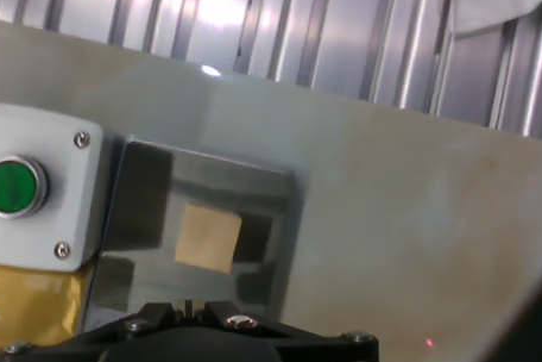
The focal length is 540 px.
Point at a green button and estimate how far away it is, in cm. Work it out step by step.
Location: (8, 188)
Endpoints: (9, 161), (9, 212)
Span in the image = 212 - 161 = 51 px
Real span: about 2.3 cm
Distance from the camera = focal length * real span / span in the image = 540 * 2.3 / 51 = 24.4 cm
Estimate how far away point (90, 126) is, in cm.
25.4
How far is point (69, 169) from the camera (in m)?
0.252
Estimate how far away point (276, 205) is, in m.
0.317
